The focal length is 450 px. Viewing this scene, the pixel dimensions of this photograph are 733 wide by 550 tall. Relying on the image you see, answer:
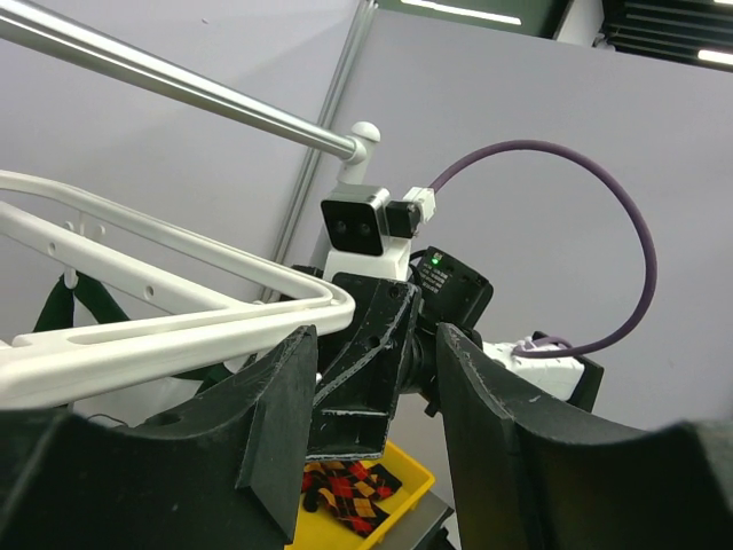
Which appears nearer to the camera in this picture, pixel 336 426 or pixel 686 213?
pixel 336 426

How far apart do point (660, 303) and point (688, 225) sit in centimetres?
14.2

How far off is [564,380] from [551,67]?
0.665 m

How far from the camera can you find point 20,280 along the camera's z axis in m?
0.772

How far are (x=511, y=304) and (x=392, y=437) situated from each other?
1.384ft

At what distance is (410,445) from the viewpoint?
1024 millimetres

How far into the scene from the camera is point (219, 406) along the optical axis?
81 millimetres

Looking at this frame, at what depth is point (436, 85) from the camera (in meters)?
1.014

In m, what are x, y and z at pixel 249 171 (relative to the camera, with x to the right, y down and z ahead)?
(-0.296, -0.251, 1.073)

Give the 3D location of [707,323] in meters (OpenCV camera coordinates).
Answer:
(0.567, 0.081, 0.749)

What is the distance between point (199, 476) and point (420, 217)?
25.9 cm

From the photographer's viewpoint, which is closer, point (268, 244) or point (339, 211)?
point (339, 211)

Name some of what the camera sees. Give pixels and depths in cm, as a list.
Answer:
- argyle socks [344, 492]: 80.1 cm

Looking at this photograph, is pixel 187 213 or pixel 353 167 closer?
pixel 353 167

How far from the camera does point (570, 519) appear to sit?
0.173 feet

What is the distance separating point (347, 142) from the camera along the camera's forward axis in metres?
0.422

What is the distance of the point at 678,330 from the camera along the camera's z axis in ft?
2.528

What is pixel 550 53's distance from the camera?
88.5 cm
